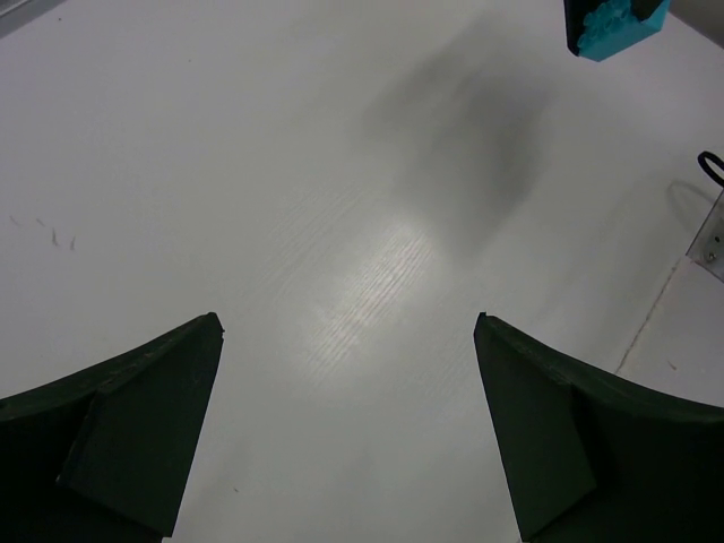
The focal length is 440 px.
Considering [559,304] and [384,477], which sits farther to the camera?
[559,304]

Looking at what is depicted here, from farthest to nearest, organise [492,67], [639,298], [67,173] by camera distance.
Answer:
1. [492,67]
2. [639,298]
3. [67,173]

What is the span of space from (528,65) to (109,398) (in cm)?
58.8

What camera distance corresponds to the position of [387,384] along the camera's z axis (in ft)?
1.283

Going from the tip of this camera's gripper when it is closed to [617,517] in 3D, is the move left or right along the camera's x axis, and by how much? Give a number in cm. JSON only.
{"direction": "right", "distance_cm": 4.7}

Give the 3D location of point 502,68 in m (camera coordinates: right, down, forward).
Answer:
(0.165, -0.246, 0.532)

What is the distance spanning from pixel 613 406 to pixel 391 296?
1.136 feet

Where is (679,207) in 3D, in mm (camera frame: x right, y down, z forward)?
(357, -73, 500)

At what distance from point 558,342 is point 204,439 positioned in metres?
0.331

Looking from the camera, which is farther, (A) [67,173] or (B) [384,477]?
(A) [67,173]

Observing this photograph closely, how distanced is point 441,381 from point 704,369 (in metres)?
0.267

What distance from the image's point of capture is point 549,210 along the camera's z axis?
0.473 meters

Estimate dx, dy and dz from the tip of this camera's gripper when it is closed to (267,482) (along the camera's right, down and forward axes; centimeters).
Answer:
(-7.2, 15.0, 20.4)

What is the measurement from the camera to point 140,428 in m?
0.098

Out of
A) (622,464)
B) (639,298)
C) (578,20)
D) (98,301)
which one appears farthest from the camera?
(639,298)

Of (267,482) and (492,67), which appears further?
(492,67)

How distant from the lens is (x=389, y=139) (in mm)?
476

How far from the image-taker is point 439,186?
0.465m

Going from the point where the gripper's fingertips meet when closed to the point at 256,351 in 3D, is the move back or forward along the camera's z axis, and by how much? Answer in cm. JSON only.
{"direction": "forward", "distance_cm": 23.6}

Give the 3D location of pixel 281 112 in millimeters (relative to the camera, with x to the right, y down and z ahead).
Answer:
(-91, -169, 470)

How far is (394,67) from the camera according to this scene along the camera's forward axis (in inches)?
20.07

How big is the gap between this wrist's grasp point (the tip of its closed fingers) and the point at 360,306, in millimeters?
262

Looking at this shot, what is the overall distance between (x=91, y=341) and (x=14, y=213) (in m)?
0.144

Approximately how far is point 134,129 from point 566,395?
478 millimetres

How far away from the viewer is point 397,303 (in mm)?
417

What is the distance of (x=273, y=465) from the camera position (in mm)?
358

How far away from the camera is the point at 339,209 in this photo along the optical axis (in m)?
0.441
